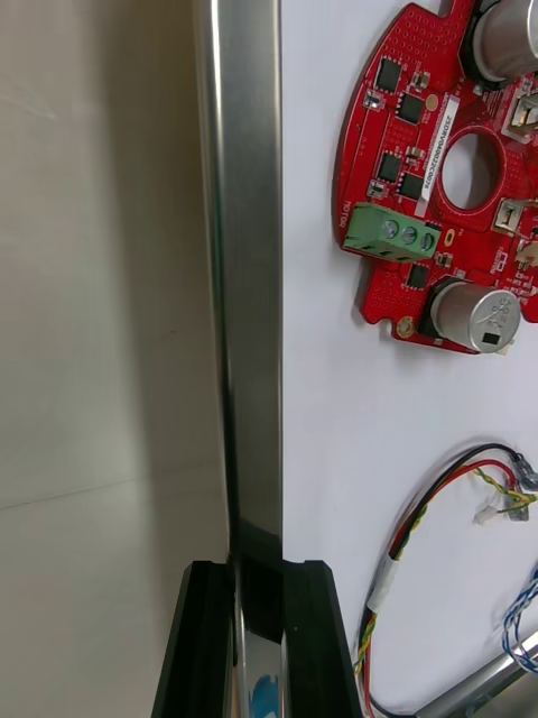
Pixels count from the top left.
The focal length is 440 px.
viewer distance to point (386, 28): 118 mm
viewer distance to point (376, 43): 119 mm
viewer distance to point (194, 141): 105 mm
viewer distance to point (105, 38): 92 mm
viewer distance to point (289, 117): 119 mm
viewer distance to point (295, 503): 167 mm
